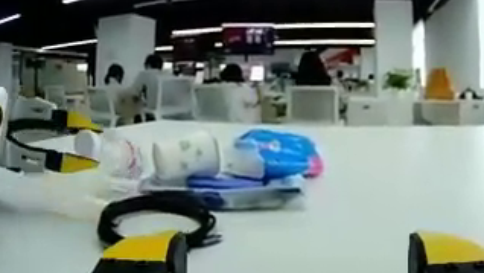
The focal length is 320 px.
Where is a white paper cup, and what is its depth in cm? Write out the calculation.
Pixel: (195, 154)
Opposite edges: (184, 138), (189, 176)
Apparent span = √((189 - 184)² + (176 - 138)²) = 38 px
Real span ≈ 5.4 cm
Distance from the camera = focal length · real span / apparent span = 320 · 5.4 / 38 = 45.5 cm
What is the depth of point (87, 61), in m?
5.15
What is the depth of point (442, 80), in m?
3.99
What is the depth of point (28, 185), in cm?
37.0
